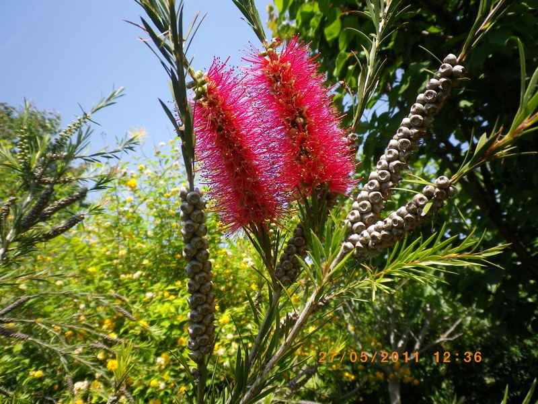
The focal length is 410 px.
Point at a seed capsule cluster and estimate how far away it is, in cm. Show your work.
Pixel: (393, 167)
Endpoints: (361, 256), (454, 56)
Size in pixels = sqrt((454 - 361)^2 + (256 - 56)^2) = 221 px
Real size ≈ 11.0 cm
Distance = focal length * real size / size in pixels = 410 * 11.0 / 221 = 20.4 cm
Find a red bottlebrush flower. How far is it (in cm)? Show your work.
Pixel: (234, 153)
Endpoints: (211, 66), (253, 225)
Size in pixels = sqrt((253 - 211)^2 + (225 - 66)^2) = 164 px
Real size ≈ 9.4 cm
Distance = focal length * real size / size in pixels = 410 * 9.4 / 164 = 23.5 cm
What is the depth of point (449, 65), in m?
0.199
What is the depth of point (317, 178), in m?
0.237
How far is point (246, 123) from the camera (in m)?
0.235
